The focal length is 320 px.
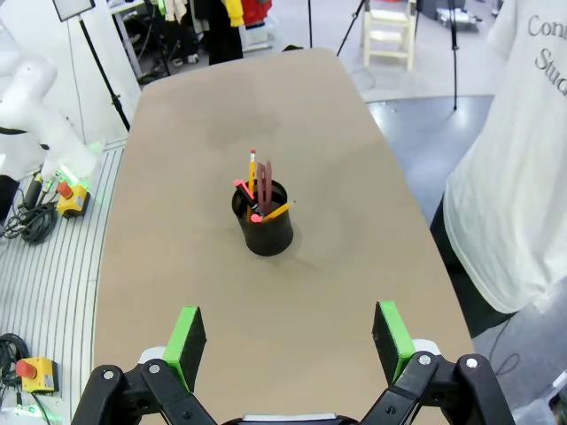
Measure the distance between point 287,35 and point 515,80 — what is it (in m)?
3.11

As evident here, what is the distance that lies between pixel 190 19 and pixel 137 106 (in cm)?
116.9

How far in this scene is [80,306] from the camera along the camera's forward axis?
64.5 cm

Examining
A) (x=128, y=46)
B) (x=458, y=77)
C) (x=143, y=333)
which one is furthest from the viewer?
(x=128, y=46)

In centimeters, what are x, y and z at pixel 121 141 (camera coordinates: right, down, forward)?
(-54.4, -27.0, 96.7)

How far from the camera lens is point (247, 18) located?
5.369 feet

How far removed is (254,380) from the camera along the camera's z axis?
0.41 metres

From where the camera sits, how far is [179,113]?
0.78 metres

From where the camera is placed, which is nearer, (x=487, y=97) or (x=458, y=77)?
(x=487, y=97)

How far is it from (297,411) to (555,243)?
46.3cm

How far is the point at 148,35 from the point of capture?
2580mm

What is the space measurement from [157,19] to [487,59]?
341.2 centimetres

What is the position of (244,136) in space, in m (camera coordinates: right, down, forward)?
(-0.085, -0.188, 0.694)

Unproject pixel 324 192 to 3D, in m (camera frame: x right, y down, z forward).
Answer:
(0.075, -0.053, 0.584)

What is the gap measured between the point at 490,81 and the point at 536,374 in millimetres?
2505

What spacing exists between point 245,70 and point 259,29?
261.3 cm

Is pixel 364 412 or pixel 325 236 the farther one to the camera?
pixel 325 236

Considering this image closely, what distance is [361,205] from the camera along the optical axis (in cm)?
55.8

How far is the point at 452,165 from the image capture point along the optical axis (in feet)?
5.98

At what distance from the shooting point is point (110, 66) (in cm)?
159.3

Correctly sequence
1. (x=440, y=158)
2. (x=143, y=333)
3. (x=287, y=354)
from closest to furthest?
(x=287, y=354) → (x=143, y=333) → (x=440, y=158)

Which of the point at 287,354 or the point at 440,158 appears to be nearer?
the point at 287,354

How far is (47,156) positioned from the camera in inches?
30.40
